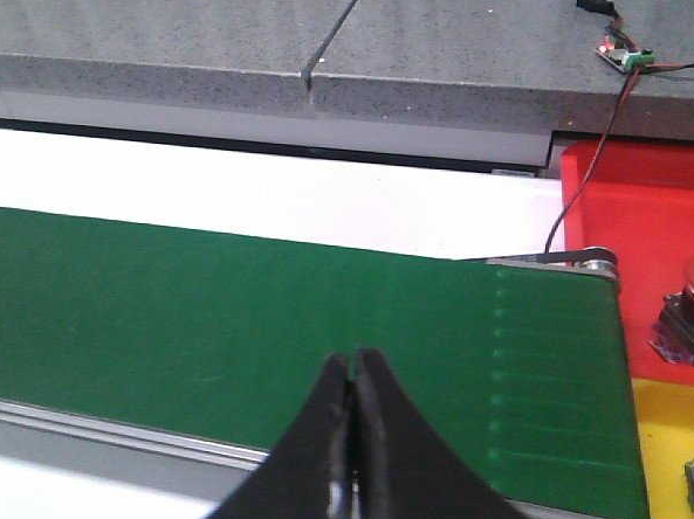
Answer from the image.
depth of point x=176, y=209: 54 centimeters
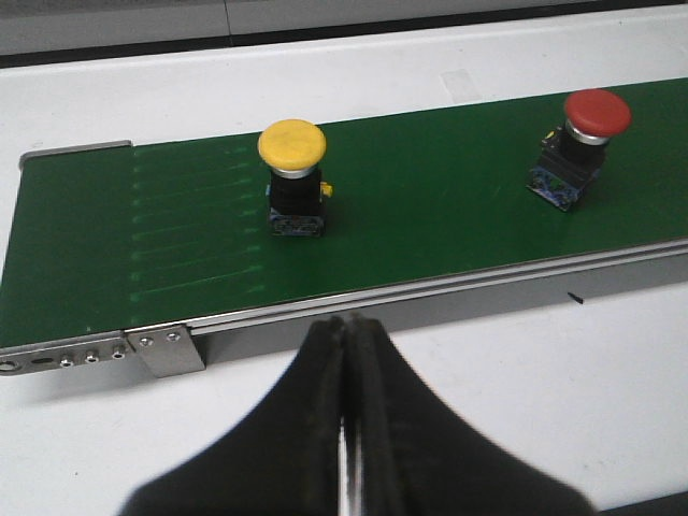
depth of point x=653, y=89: 44 centimeters
